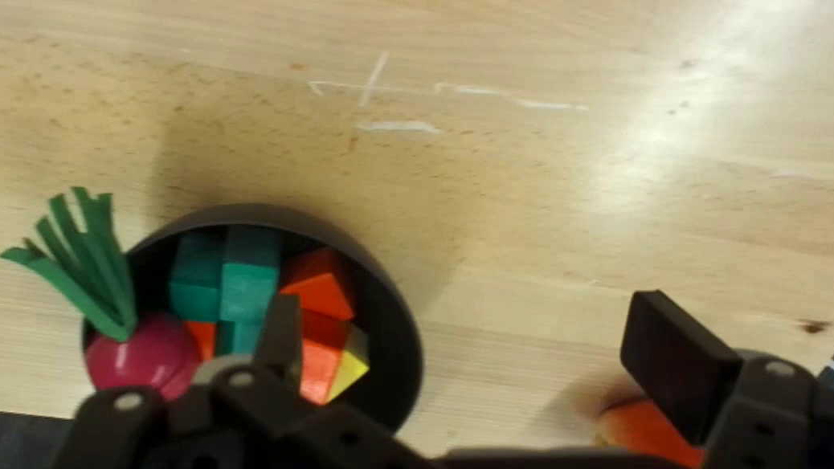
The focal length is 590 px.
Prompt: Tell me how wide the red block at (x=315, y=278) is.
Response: ~3.7 cm

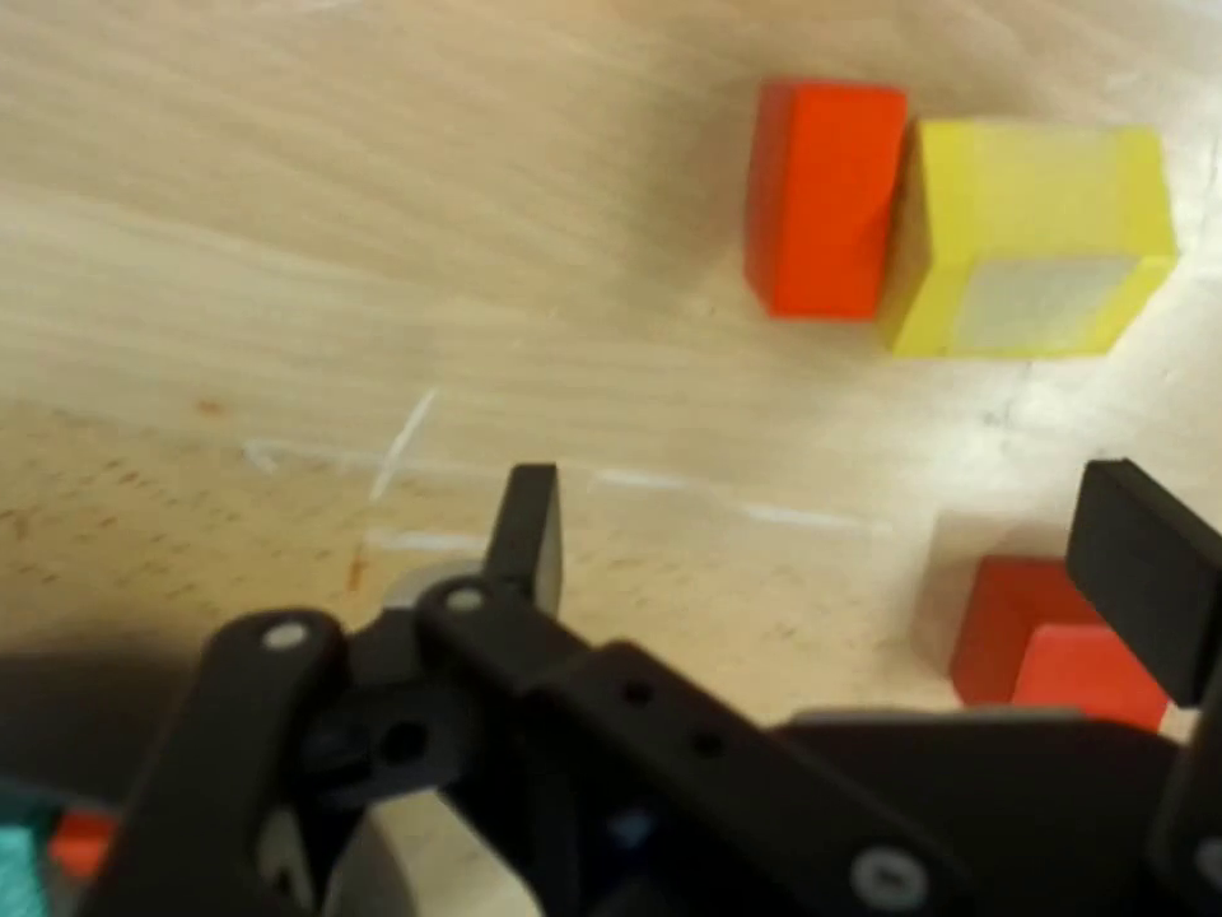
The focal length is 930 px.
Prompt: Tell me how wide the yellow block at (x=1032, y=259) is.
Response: ~4.3 cm

